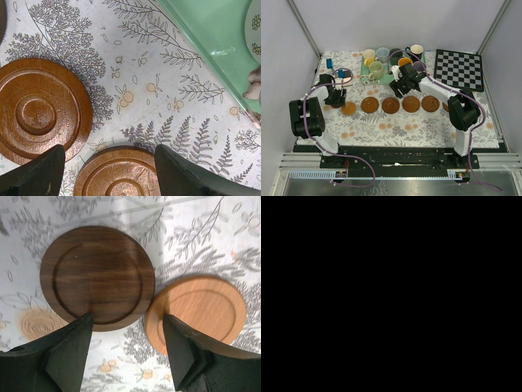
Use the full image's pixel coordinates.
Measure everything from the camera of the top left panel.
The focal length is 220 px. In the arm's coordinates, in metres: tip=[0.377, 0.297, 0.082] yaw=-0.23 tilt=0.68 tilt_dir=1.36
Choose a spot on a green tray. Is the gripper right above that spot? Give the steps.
Green tray: at (202, 28)
Spot straight below the gripper: (111, 125)
Error right in the image ~ 0.084 m
Error up in the image ~ 0.093 m
Image right, in the arm's axes = (cos(yaw), sin(yaw)) = (cos(-0.23), sin(-0.23)) = (0.974, -0.228)
Image up, in the arm's axes = (-sin(yaw), cos(yaw)) = (0.228, 0.974)
Move = error right * image right + error up * image up = 0.084 * (0.974, -0.228) + 0.093 * (0.228, 0.974) = (0.103, 0.071) m
Goal = tip + move = (0.377, 0.297) + (0.103, 0.071) = (0.480, 0.368) m
Length of the move = sqrt(0.103**2 + 0.071**2) = 0.125 m
Lined up (within 0.02 m)? 0.125 >= 0.02, so no
